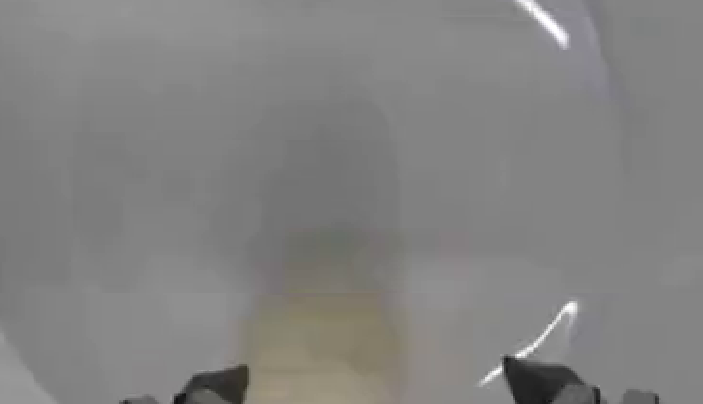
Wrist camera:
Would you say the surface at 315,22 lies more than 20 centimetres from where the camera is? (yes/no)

Yes

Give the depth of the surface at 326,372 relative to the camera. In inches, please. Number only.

12.2

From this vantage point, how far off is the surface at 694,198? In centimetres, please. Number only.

37.2

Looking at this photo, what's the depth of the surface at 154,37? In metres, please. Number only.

0.283

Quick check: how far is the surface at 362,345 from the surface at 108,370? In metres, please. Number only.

0.122

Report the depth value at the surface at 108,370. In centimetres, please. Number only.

28.1

